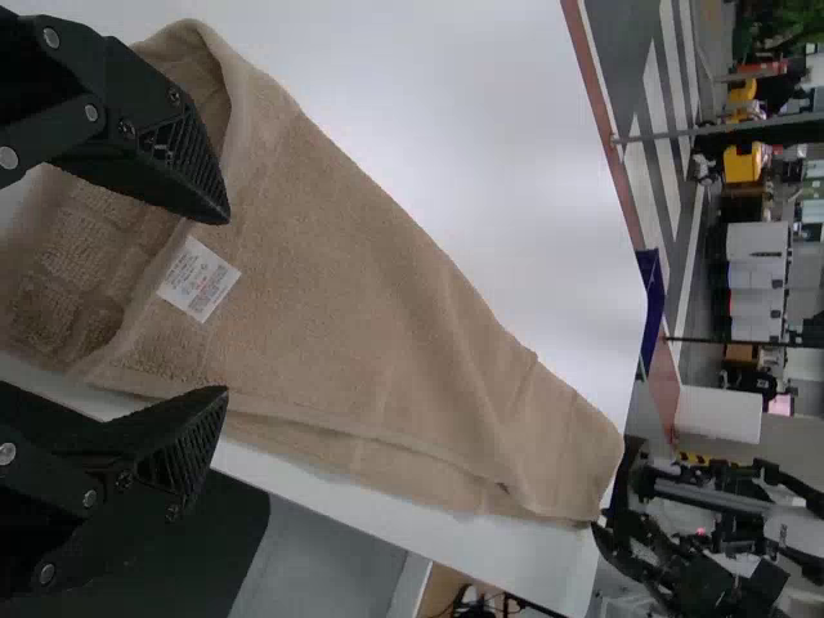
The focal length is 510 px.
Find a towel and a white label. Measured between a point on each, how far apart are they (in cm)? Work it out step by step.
Towel: pixel (374, 296), depth ≈ 33.8 cm
White label: pixel (198, 278), depth ≈ 23.6 cm
Offset in the image plane ≈ 7.5 cm
Depth offset = 33.8 − 23.6 = 10.2 cm
Total distance = √(offset in the image plane² + depth offset²) = √(7.5² + 10.2²) = 12.7 cm
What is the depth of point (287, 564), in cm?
139.2
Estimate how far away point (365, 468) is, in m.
0.34
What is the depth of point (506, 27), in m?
0.48
